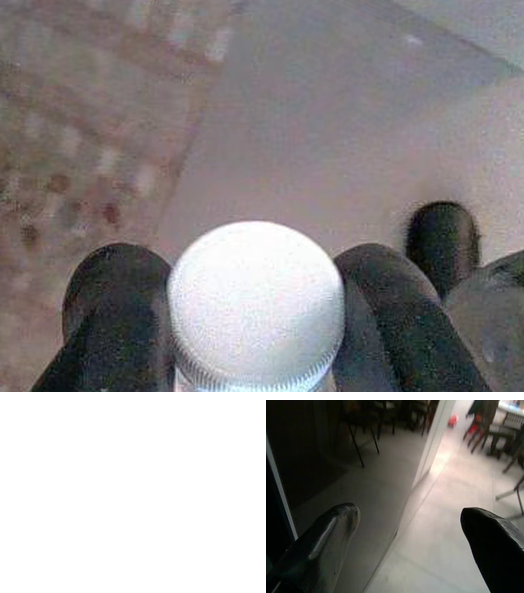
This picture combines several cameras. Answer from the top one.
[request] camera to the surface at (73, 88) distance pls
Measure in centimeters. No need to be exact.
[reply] 68 cm
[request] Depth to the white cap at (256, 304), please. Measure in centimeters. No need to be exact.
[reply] 9 cm
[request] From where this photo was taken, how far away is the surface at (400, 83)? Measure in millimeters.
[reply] 619 mm
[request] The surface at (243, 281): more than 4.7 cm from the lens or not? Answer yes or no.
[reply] yes
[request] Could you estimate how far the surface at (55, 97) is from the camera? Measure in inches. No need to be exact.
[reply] 27 in
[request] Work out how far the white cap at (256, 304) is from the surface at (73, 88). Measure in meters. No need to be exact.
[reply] 0.65 m
